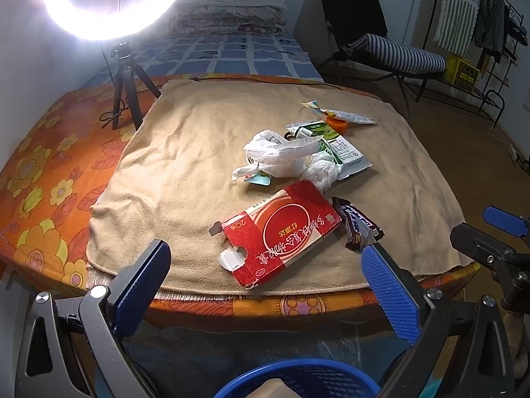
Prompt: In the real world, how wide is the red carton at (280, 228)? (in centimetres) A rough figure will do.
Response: I'd estimate 9 centimetres.

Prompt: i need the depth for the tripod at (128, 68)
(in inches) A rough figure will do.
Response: Around 13 inches.

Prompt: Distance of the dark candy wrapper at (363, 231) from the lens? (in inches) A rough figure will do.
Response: 11 inches.

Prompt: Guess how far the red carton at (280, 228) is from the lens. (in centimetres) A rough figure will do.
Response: Maybe 28 centimetres.

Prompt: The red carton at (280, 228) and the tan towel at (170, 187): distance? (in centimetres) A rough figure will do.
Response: I get 17 centimetres.

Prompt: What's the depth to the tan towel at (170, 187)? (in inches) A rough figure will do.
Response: 13 inches, roughly.

